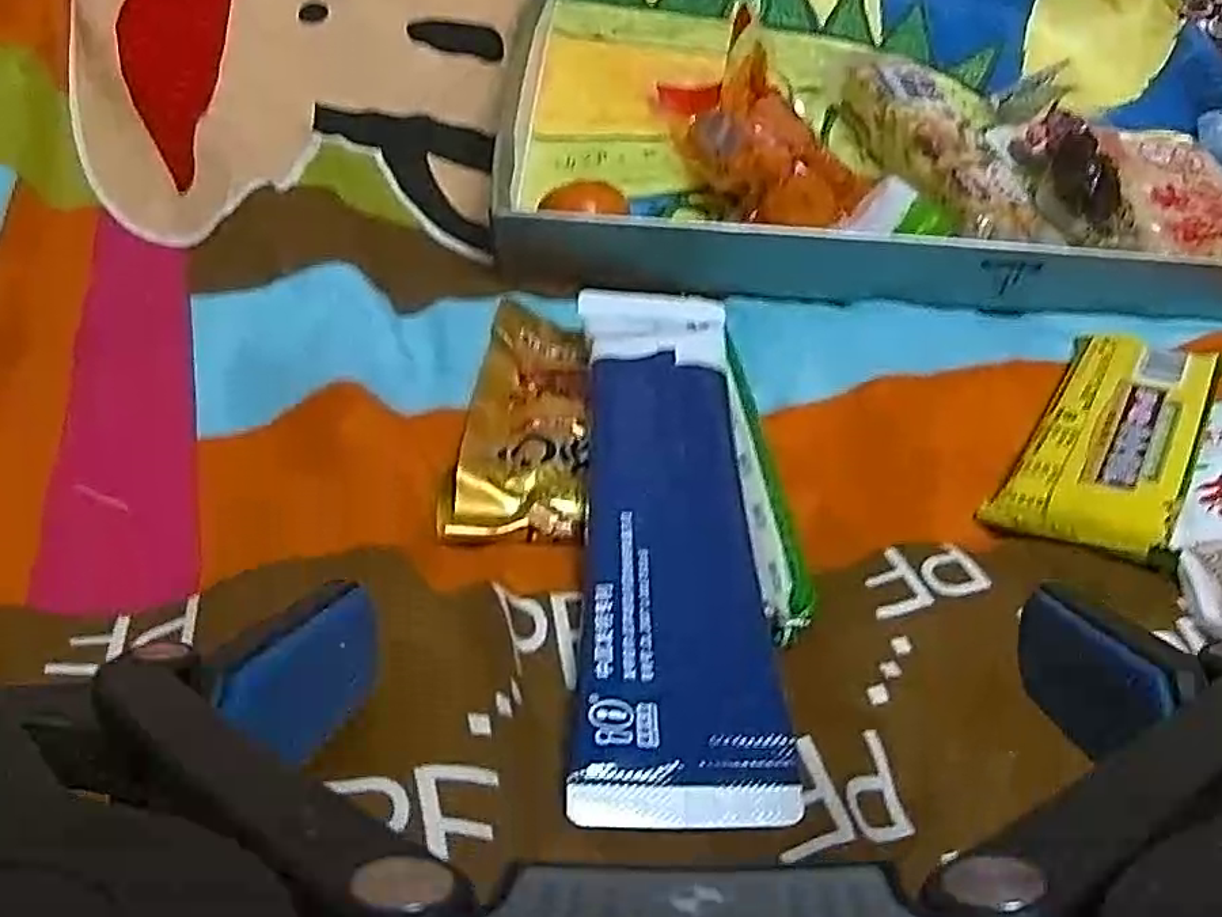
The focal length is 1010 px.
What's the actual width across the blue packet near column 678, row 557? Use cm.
4.6 cm.
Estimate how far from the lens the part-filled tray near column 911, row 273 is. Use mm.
349 mm.
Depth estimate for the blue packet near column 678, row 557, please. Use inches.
8.8 in.
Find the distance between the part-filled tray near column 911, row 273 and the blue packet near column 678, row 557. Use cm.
16.6 cm.
